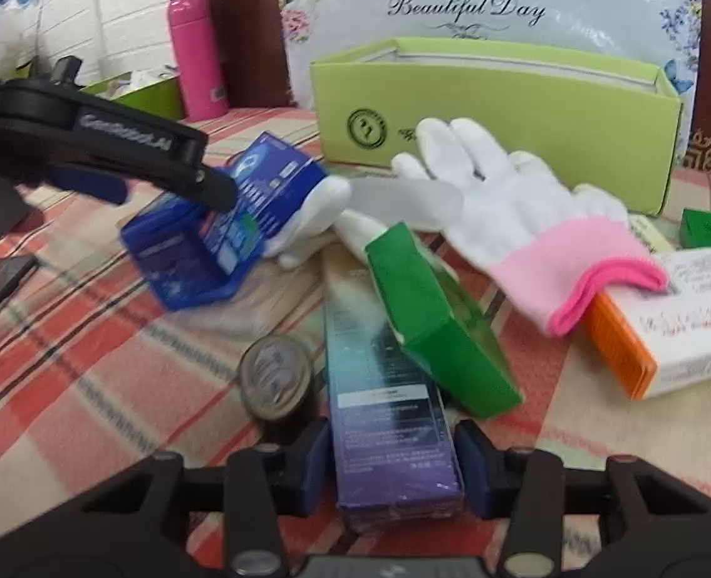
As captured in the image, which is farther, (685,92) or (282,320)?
(685,92)

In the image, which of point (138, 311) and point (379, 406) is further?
point (138, 311)

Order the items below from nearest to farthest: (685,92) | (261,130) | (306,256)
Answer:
1. (306,256)
2. (685,92)
3. (261,130)

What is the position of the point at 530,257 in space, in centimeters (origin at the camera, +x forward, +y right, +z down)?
(20.4, 8.0, -1.5)

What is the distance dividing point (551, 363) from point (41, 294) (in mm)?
331

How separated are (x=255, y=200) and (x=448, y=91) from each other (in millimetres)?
152

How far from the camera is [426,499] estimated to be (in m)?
0.108

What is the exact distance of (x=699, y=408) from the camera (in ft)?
0.514

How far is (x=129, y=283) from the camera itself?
281 mm

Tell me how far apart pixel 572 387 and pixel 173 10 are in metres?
0.655

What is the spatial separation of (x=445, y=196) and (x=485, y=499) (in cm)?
16.5

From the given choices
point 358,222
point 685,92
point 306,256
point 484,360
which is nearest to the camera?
point 484,360

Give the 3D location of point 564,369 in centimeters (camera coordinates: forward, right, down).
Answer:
(18.6, 9.1, 3.4)

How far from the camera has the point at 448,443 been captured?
4.74 inches

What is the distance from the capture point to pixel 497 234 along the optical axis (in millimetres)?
222

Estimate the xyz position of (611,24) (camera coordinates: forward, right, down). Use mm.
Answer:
(337, 232, -254)

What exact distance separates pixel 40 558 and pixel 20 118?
0.131 m

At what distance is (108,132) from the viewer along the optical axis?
135 millimetres

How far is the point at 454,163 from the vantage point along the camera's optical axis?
0.252 m

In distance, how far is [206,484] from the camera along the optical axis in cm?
8.6

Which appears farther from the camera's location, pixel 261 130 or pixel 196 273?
pixel 261 130

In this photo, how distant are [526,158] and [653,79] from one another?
0.208 meters

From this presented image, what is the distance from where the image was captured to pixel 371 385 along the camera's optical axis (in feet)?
0.463
